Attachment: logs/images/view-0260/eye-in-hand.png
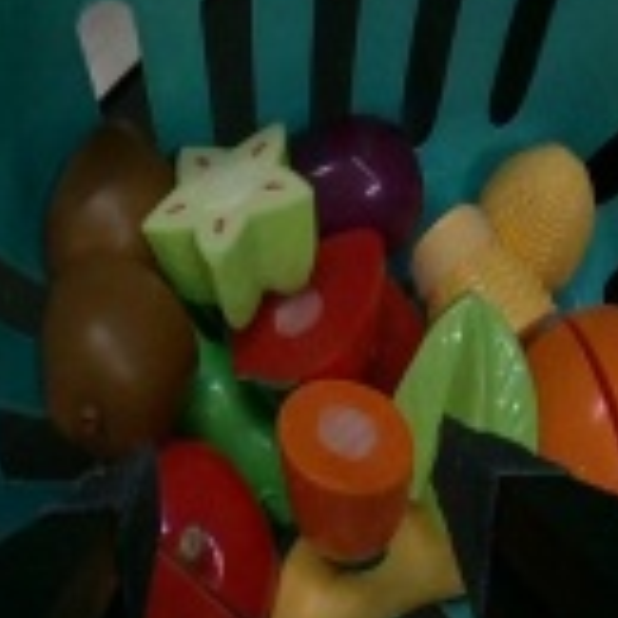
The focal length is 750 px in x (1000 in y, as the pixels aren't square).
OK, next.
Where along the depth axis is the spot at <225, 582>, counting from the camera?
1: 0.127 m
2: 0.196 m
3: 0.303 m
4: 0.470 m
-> 2
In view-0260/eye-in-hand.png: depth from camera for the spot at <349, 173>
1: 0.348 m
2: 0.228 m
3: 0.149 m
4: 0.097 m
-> 2
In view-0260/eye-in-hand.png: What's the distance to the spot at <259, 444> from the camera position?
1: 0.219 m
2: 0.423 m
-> 1
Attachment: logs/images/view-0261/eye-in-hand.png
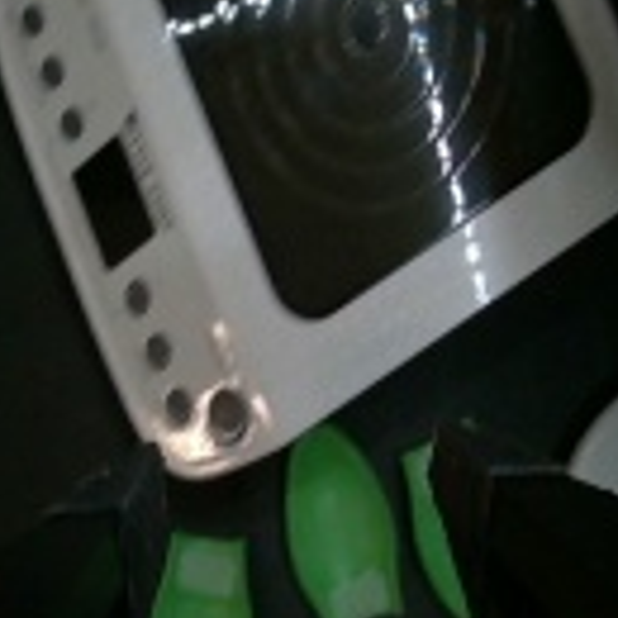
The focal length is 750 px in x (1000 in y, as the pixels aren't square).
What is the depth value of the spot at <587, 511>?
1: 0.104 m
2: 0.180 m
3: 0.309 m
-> 1
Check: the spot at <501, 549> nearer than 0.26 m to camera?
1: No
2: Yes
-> 2
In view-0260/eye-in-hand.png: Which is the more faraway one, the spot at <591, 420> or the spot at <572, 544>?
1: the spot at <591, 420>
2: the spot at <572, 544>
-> 1
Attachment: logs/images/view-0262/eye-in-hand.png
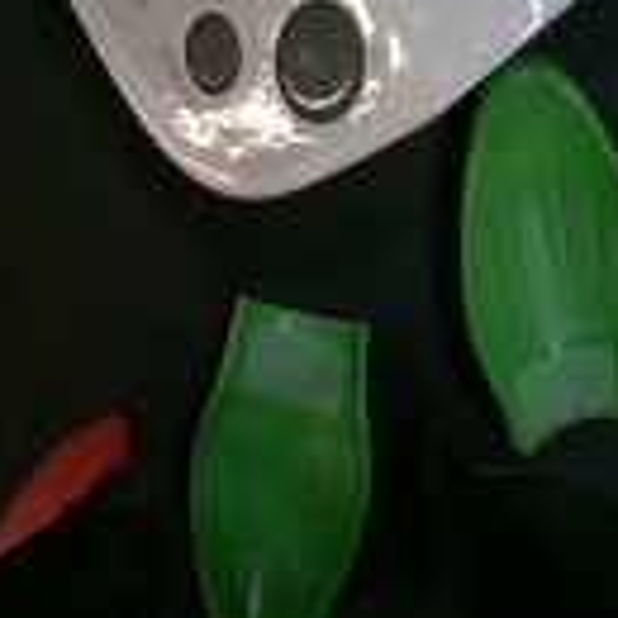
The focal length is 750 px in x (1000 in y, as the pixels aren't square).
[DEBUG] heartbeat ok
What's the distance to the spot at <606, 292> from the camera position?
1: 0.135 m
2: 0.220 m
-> 1
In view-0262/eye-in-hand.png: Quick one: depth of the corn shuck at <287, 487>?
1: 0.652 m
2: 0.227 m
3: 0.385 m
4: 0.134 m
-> 4
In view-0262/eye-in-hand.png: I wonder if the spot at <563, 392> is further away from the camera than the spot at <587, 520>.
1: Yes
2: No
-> 1
